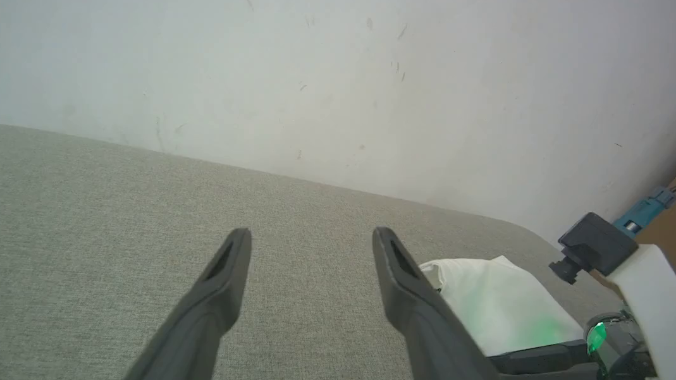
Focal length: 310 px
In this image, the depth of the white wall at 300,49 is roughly 54.1 cm.
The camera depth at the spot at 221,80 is 53.6 cm.
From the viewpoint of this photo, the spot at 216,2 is 47.7 cm away.
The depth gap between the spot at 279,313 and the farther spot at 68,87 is 24.4 cm.
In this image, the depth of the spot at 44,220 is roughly 24.5 cm.
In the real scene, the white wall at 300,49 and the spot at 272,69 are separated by 6.0 cm, point to point.
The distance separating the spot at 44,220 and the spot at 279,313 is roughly 21.3 cm.
